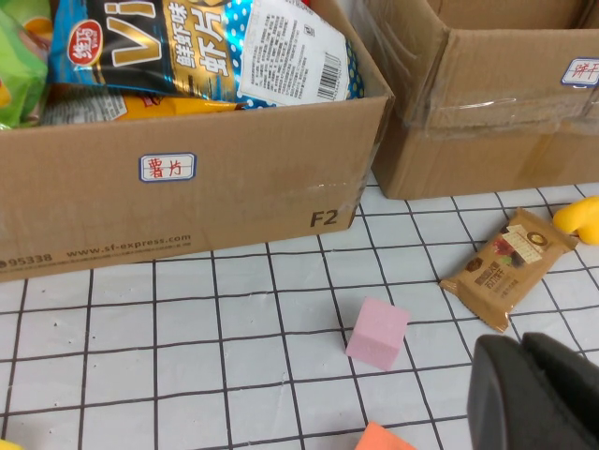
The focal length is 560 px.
Looking at a see-through print of this image from behind, is the green snack packet at (23, 55) to the right or left of the pink block at (379, 332)? -> Right
With left and right reversed by mistake, which of the green snack packet at (23, 55) or the pink block at (379, 332) would be picked as 'the one on the right'? -> The green snack packet
